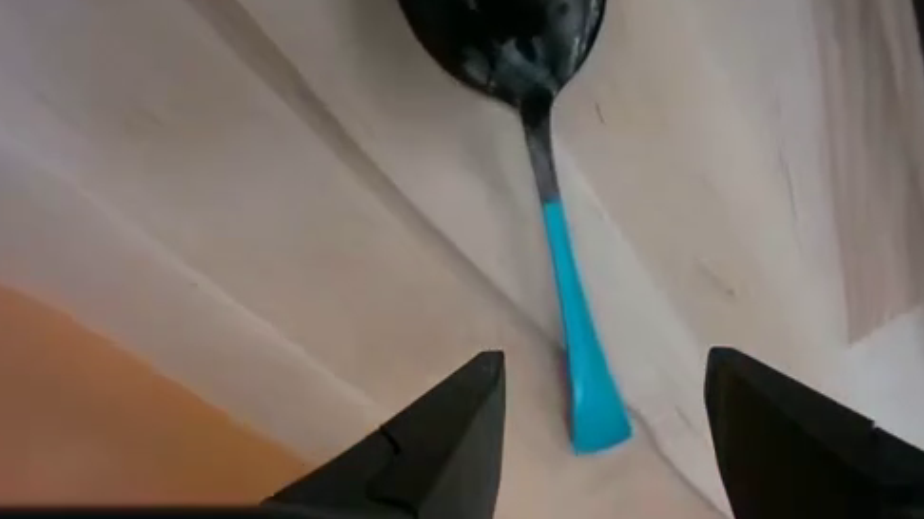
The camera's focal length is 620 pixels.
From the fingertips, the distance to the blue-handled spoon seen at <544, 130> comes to 0.06 m.
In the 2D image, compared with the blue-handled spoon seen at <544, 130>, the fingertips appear lower.
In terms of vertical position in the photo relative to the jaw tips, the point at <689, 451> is further down.
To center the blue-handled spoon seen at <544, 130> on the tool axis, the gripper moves 0.01 m to the left and 0.04 m up.
